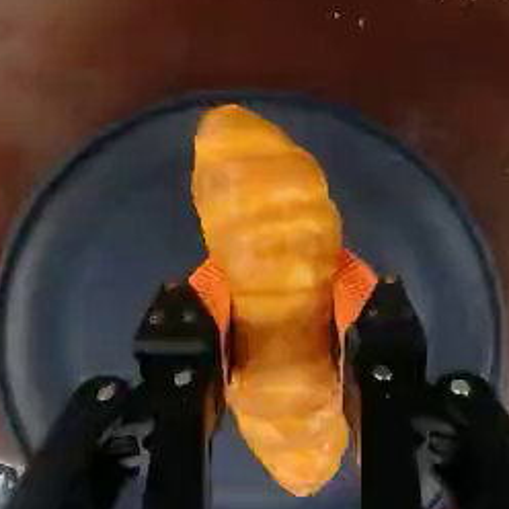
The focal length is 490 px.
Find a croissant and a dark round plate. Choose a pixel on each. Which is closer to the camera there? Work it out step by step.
Croissant: pixel (269, 220), depth ≈ 15.1 cm
Dark round plate: pixel (109, 228), depth ≈ 24.5 cm
Comparison: 15.1 < 24.5
Closer to the camera: croissant
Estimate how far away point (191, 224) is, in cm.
24.7
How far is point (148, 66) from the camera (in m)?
0.247
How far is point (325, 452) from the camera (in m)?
0.163
